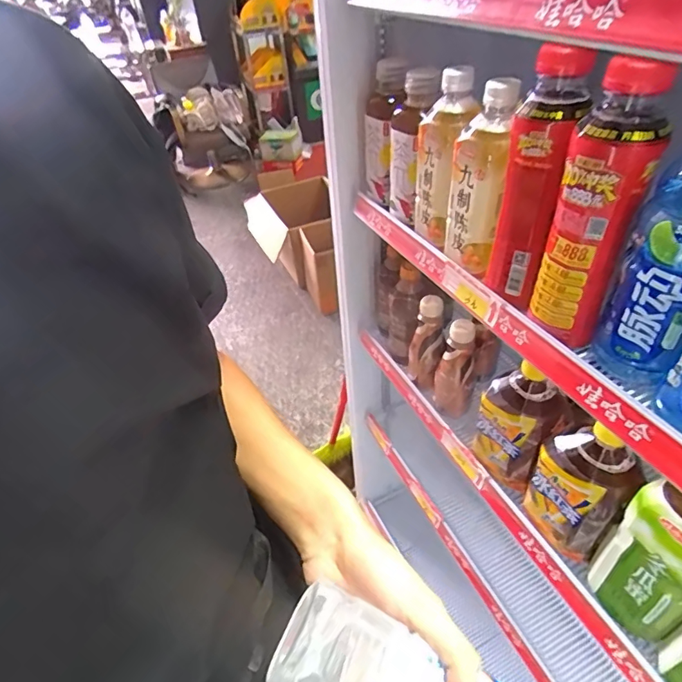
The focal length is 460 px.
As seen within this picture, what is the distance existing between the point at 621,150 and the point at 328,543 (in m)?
0.339

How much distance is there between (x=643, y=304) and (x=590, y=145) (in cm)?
12.5

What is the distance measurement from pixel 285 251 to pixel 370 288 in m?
2.109

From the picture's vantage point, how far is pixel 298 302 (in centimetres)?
263.7

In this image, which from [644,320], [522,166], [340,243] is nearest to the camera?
[644,320]

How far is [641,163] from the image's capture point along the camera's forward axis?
32.1cm

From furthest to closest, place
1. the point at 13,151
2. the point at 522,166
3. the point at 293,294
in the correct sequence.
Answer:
the point at 293,294
the point at 522,166
the point at 13,151

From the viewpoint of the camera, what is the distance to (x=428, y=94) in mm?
521

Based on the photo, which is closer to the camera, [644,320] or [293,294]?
[644,320]

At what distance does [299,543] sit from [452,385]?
400 mm

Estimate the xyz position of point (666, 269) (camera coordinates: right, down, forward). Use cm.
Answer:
(23.0, -5.0, 32.5)

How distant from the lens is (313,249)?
2291mm

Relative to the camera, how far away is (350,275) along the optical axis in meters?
0.827

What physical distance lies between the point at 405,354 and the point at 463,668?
541 millimetres

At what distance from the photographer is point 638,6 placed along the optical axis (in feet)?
0.892

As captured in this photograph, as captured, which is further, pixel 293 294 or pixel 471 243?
pixel 293 294

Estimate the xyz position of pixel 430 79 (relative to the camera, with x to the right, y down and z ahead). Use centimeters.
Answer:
(9.9, -29.2, 51.4)

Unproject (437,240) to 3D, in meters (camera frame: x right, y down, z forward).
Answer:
(0.118, -0.123, 0.563)

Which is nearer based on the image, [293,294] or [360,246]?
[360,246]

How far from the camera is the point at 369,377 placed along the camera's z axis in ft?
3.333

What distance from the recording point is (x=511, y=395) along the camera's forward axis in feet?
1.753

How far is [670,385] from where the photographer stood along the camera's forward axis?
0.344m

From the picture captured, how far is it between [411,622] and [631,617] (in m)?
0.342
